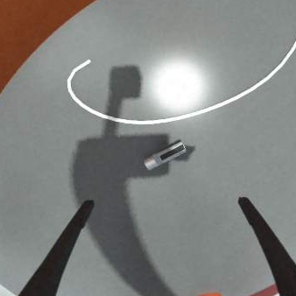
Along the approach direction, how far must the gripper still advance to reach the battery at (x=165, y=155)? Give it in cm. Tell me briefly.
9.7 cm from the fingertips.
Would the tool's pointing direction hit within 2 cm of the battery at (x=165, y=155)? Yes or no?
Yes
